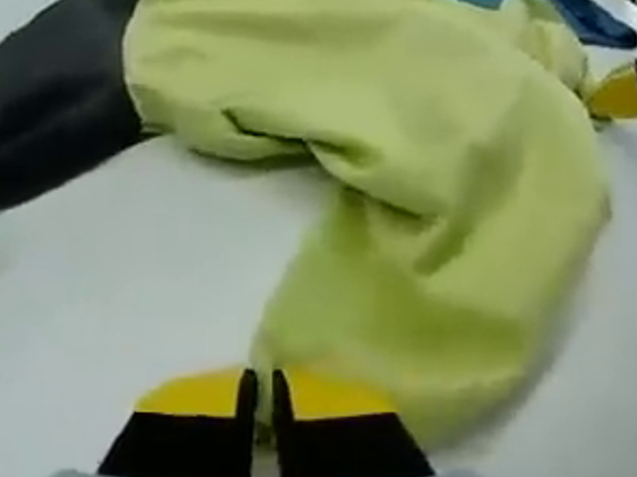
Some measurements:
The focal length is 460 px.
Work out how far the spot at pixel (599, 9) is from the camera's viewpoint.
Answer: Approximately 382 mm
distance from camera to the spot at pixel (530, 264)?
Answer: Approximately 152 mm
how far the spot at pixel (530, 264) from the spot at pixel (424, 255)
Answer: Approximately 41 mm
